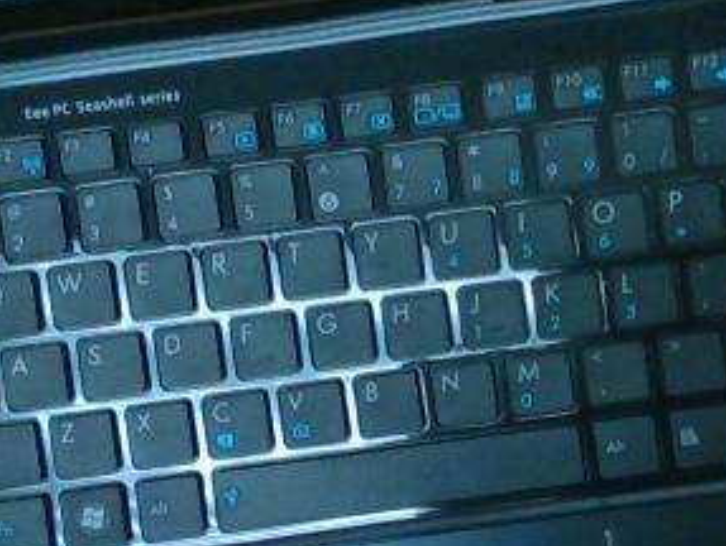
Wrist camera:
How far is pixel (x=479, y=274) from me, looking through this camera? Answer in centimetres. 32.5
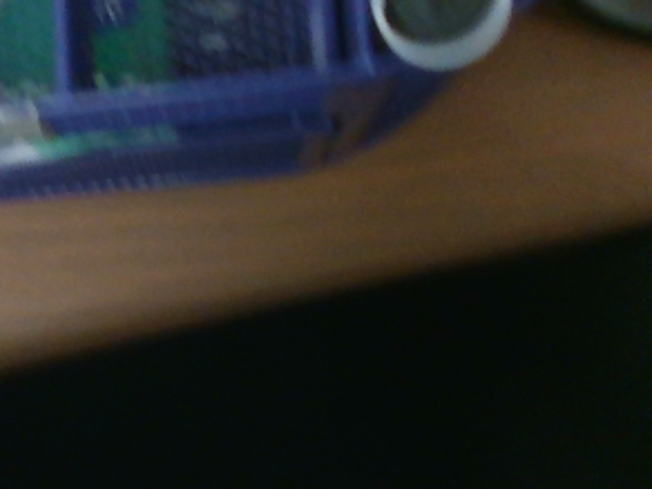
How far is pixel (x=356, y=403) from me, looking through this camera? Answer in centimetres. 26.3
